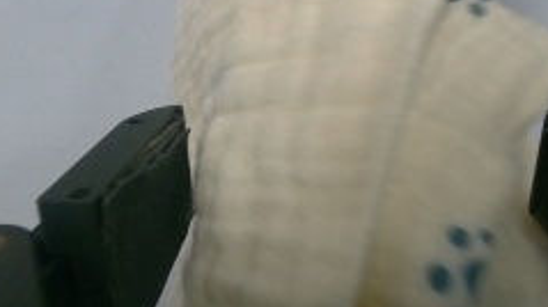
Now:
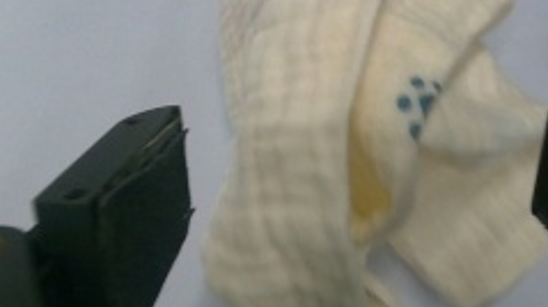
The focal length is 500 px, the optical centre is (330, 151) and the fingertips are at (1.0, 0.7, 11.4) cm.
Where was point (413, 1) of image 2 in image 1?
[446, 84]
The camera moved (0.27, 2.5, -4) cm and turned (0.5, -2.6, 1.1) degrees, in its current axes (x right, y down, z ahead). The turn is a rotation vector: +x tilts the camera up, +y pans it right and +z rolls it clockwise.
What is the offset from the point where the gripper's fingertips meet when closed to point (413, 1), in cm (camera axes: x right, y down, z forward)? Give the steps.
In image 1: (446, 84)
Lens distortion: small
Without the rotation = (446, 84) rotated by (-0.5, 2.6, -1.1) degrees = (469, 85)
Shift in y = 85 − 1 = 84 px
Pixels from centre = 85 − 151 = -66 px
Depth = (focal length × move down − pixels from centre × move ahead) ÷ shift = (500 × 2.5 − (-66) × (-4)) ÷ 84 = (1250 − 264) ÷ 84 = 986 ÷ 84 = 11.7 cm
Right of the camera = (x − centre x) × depth ÷ focal length = (413 − 330) × 11.7 ÷ 500 = 1.9 cm
Down from the camera = (y − centre y) × depth ÷ focal length = (1 − 151) × 11.7 ÷ 500 = -3.5 cm
From the fingertips = (right, down, depth) − fingertips = (1.9, -3.5, 11.7) − (1.0, 0.7, 11.4) = (0.9, -4.2, 0.3) cm
Between the fingers? no
